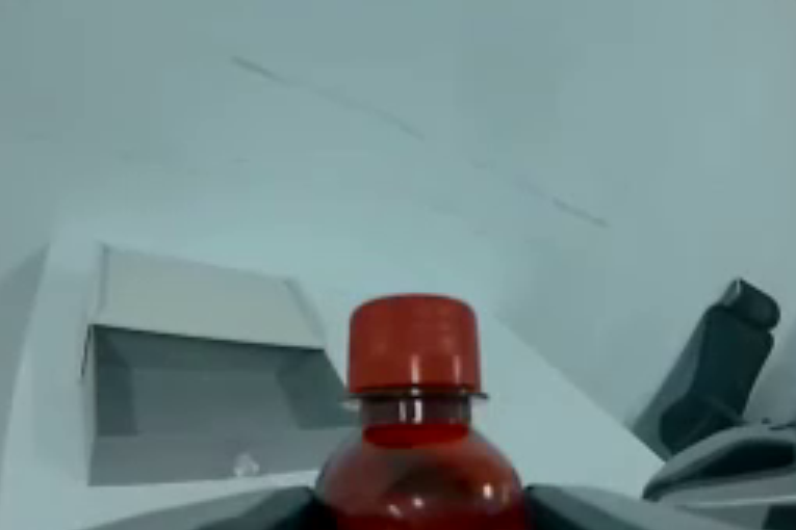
Question: Figure out the length of the red cap.
Answer: 30 mm

Question: To pick up the red cap, how wide is it across?
Answer: 21 mm

